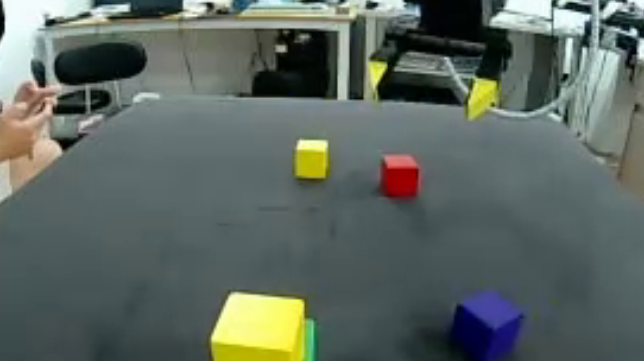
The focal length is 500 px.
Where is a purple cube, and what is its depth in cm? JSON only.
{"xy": [488, 324], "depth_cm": 26.4}
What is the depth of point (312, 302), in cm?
33.8
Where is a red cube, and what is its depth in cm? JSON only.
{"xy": [400, 169], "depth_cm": 46.4}
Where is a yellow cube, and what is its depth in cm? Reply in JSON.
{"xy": [257, 336], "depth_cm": 17.9}
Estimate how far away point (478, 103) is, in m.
0.417
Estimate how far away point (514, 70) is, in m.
2.571
